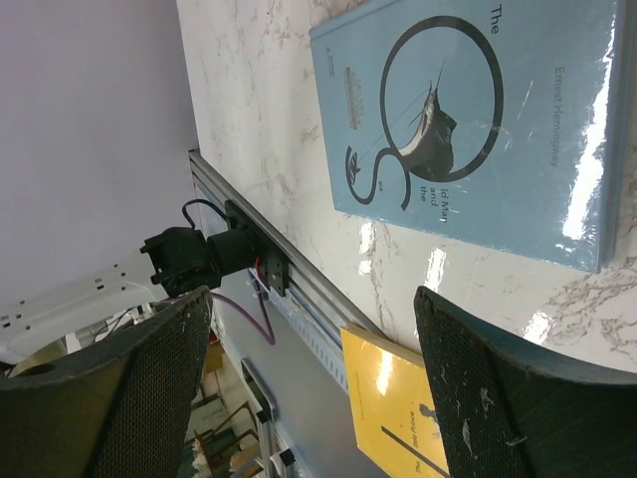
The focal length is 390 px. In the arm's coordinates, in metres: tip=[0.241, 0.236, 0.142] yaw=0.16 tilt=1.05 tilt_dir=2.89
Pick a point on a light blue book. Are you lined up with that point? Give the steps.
Light blue book: at (474, 115)
Where the gripper would land if lowered vertically: (506, 218)
Gap right in the image ≈ -0.030 m
Gap up in the image ≈ 0.048 m
Image right, in the arm's axes = (cos(yaw), sin(yaw)) = (cos(0.16), sin(0.16)) = (0.987, 0.159)
Image up, in the arm's axes = (-sin(yaw), cos(yaw)) = (-0.159, 0.987)
Move = gap right × image right + gap up × image up = -0.030 × (0.987, 0.159) + 0.048 × (-0.159, 0.987) = (-0.037, 0.043) m
Target = tip + move = (0.241, 0.236) + (-0.037, 0.043) = (0.204, 0.279) m
Distance to move = √((-0.037)² + 0.043²) = 0.057 m
Lined up (within 0.02 m)? 0.057 ≥ 0.02, so no
